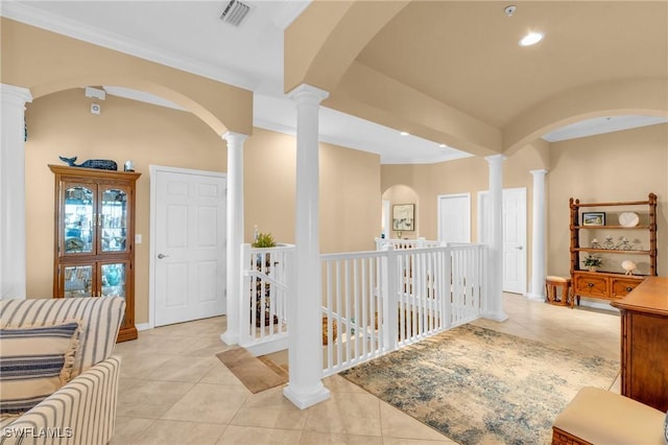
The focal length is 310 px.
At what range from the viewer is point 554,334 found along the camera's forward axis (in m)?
3.69

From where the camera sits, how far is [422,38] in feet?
8.21

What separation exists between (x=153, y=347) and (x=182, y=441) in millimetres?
1743

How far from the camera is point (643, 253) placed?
170 inches

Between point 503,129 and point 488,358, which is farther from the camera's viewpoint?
point 503,129

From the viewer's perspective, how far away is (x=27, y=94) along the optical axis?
2.27 m

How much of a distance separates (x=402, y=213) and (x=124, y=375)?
717cm

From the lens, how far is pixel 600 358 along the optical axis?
299 centimetres

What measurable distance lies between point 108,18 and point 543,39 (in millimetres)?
3468

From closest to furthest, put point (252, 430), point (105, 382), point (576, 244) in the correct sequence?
point (105, 382)
point (252, 430)
point (576, 244)

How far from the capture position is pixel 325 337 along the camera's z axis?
4.30 metres

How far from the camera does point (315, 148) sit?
2.29m

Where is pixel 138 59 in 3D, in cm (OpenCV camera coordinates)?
(-171, -143, 270)

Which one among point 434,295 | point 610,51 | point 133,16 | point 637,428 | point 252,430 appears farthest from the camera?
point 434,295

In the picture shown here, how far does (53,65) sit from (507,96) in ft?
14.1

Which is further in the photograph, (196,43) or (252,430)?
(196,43)

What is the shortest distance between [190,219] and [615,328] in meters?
5.69

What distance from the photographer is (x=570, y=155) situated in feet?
17.4

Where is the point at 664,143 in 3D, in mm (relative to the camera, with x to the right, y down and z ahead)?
(4729, -1128, 4422)

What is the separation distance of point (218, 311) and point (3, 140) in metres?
2.98

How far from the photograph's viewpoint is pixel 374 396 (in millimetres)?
2332

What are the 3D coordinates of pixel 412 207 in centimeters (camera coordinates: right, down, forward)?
(213, -41, 837)
